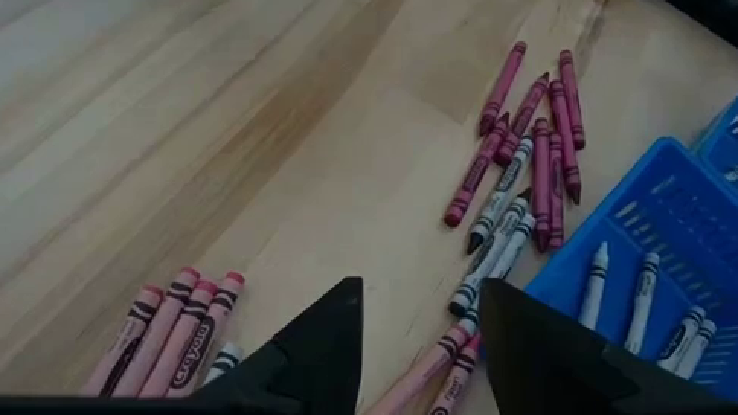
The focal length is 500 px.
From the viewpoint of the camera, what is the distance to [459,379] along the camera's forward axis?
8.34 inches

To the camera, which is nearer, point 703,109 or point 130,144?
point 130,144

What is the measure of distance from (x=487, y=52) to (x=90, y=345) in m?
0.280

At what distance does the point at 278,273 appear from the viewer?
21.9cm

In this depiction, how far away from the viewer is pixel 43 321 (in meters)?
0.186

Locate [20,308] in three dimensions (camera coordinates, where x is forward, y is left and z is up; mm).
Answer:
(186, 131, -38)

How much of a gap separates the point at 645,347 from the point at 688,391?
226mm

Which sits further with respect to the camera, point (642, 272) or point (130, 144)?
point (642, 272)

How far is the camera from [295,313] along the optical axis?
214 mm

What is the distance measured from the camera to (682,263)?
274mm

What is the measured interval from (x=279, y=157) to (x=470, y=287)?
11.3 centimetres

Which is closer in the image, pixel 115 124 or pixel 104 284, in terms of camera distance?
pixel 104 284

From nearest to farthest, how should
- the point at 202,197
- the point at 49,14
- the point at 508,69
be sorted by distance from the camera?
1. the point at 202,197
2. the point at 49,14
3. the point at 508,69

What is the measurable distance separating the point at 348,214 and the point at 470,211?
6.8 cm

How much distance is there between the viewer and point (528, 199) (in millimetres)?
275

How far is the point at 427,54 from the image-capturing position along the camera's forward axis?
312mm

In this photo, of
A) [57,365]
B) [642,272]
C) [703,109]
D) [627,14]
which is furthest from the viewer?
[627,14]

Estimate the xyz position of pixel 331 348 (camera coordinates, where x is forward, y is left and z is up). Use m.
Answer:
(0.071, 0.005, -0.020)

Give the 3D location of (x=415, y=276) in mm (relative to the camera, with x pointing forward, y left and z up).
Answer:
(238, -23, -34)

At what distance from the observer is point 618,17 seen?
1.302 feet

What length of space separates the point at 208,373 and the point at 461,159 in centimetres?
17.1

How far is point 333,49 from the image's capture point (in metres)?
0.291

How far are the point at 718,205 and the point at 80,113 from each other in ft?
1.034
